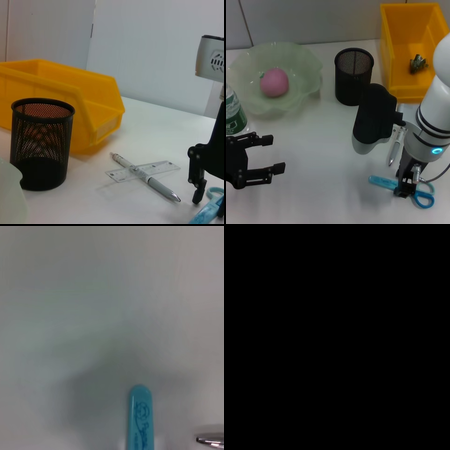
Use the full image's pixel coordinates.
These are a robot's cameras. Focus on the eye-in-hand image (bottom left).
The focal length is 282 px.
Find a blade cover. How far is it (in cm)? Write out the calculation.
Position in the image: (140, 417)
Endpoints: (127, 417), (153, 417)
Apparent size = 153 − 127 = 26 px
Physical size ≈ 1.6 cm
Depth = focal length × physical size / apparent size = 282 × 1.6 / 26 = 17.4 cm
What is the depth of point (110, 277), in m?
0.196
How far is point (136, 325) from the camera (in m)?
0.193
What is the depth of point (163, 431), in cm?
18.8
